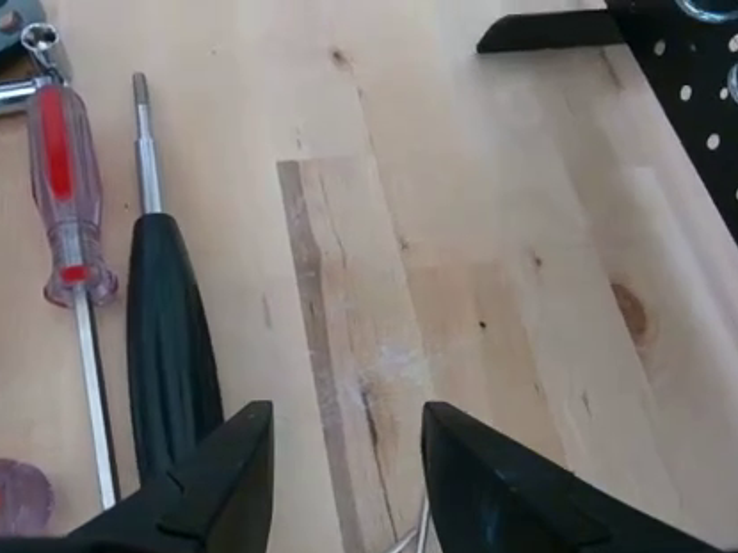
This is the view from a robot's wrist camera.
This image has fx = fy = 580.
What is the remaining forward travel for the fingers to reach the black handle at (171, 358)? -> Roughly 0.073 meters
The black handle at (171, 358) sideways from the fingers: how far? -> Left: 0.051 meters
